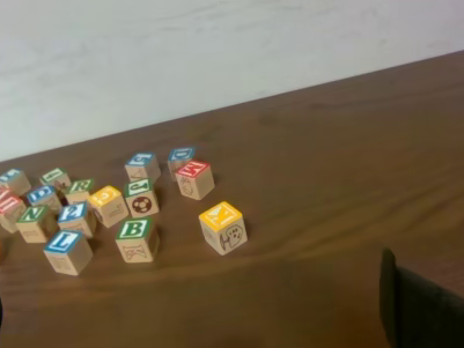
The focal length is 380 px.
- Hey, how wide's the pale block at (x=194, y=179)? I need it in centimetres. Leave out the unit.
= 3.9
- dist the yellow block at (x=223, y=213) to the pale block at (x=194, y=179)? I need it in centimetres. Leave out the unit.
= 7.7
